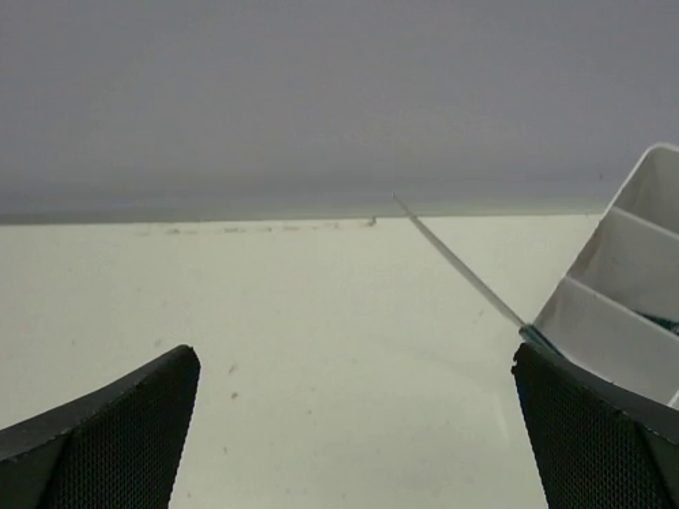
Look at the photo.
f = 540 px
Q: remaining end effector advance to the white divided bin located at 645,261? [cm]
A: 15.4 centimeters
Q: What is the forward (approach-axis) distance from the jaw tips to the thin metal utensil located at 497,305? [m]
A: 0.195 meters
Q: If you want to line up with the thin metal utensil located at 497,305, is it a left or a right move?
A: right
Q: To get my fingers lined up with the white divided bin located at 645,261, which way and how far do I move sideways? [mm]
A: 190 millimeters right
